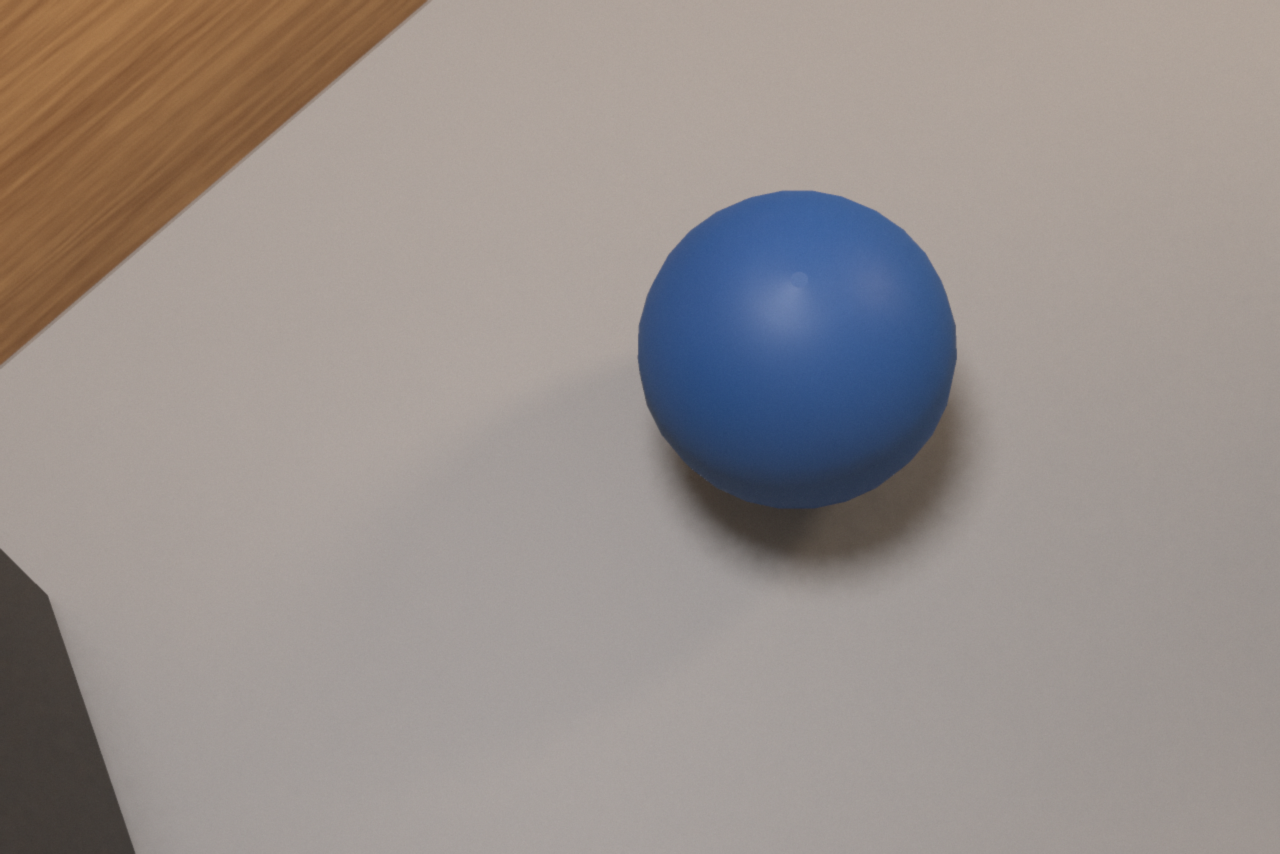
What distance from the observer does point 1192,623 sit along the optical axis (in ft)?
1.492

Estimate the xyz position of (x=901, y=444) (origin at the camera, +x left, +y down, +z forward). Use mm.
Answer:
(-53, 4, 429)

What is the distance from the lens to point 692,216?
498 mm

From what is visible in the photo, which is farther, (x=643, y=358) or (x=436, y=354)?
(x=436, y=354)

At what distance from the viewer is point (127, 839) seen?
443 mm

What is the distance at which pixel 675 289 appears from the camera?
42.9 cm

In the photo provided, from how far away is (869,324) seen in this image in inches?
16.38

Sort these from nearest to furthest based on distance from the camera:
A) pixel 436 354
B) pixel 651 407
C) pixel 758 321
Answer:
pixel 758 321 < pixel 651 407 < pixel 436 354

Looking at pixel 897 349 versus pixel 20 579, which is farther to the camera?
pixel 20 579

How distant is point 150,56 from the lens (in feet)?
2.884

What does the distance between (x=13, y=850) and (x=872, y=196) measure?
0.249 m

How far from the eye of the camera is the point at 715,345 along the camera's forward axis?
0.419 m

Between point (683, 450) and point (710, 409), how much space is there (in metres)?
0.017

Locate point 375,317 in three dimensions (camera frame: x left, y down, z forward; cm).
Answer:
(6.1, -2.5, 49.2)

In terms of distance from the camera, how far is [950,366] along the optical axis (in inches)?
17.13

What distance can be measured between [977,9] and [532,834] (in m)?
0.224

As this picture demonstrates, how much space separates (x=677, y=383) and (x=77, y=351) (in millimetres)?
153

